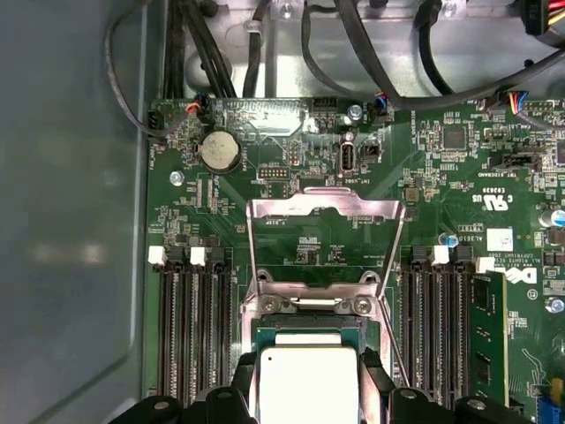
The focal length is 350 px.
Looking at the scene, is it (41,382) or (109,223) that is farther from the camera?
(109,223)

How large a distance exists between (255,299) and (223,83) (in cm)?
12.2

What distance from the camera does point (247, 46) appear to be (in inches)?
8.15

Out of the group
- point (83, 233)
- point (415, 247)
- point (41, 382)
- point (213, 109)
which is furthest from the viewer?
point (213, 109)

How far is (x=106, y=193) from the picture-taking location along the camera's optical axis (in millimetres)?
153

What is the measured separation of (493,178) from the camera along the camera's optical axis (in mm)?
180

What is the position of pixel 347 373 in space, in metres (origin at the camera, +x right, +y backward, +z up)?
(0.027, -0.144, -0.065)

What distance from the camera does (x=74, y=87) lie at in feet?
0.426

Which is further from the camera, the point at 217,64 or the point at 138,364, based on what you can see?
the point at 217,64

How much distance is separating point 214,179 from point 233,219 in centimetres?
2.3

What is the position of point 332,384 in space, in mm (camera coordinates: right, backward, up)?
(21, -144, -69)

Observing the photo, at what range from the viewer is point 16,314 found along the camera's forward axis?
0.340 feet

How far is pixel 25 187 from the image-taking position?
4.19 inches

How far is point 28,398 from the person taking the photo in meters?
0.109

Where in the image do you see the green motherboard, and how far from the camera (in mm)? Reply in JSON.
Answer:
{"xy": [441, 177], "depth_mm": 181}

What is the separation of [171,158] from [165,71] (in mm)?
57

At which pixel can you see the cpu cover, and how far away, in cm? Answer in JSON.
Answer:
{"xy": [327, 205], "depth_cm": 13.4}

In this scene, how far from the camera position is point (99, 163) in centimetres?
14.8

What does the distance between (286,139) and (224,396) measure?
0.416 feet
